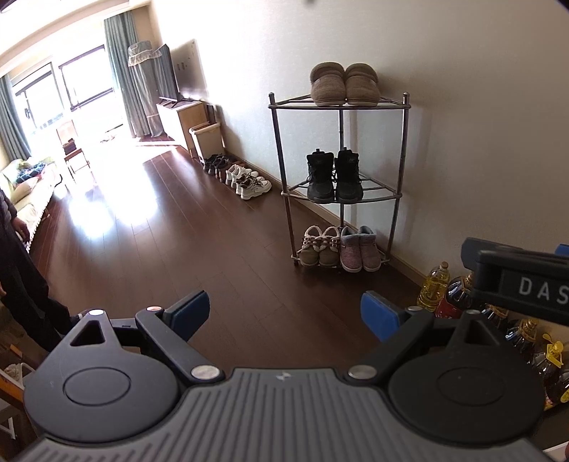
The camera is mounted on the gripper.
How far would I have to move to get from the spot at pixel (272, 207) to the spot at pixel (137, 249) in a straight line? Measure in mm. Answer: 1038 millimetres
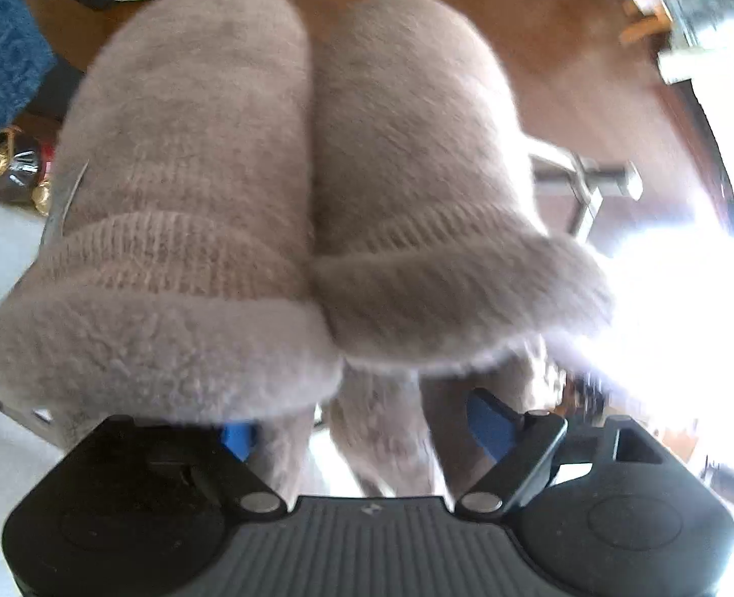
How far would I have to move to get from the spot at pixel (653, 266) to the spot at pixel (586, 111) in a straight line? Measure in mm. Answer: 1003 millimetres
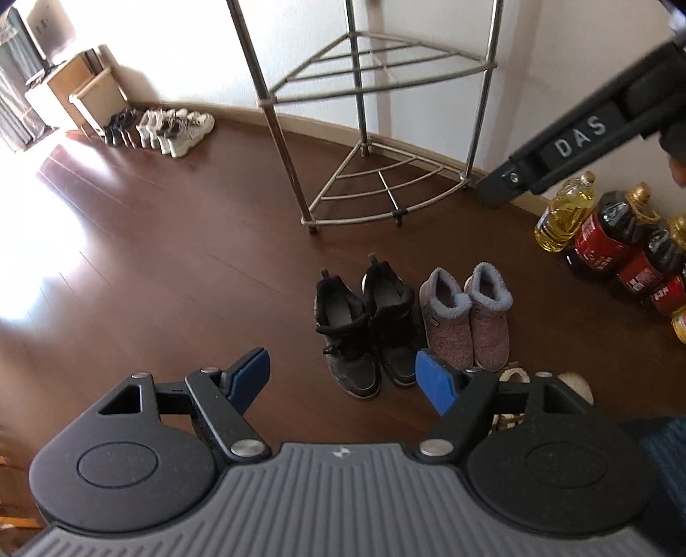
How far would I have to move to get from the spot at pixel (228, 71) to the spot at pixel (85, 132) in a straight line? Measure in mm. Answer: 1477 millimetres
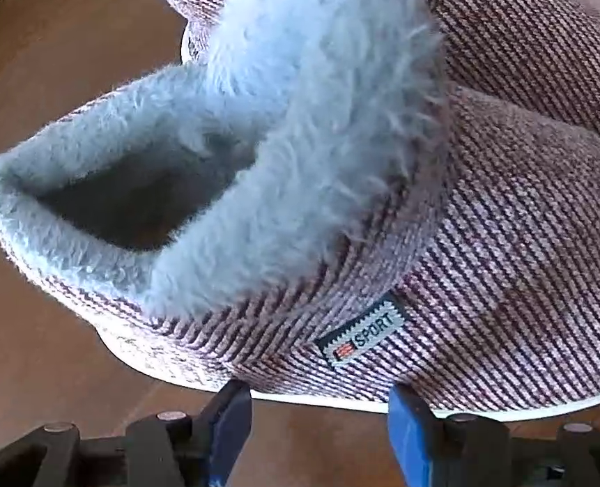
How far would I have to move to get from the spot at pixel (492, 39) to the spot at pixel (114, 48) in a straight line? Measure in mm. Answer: 219 millimetres
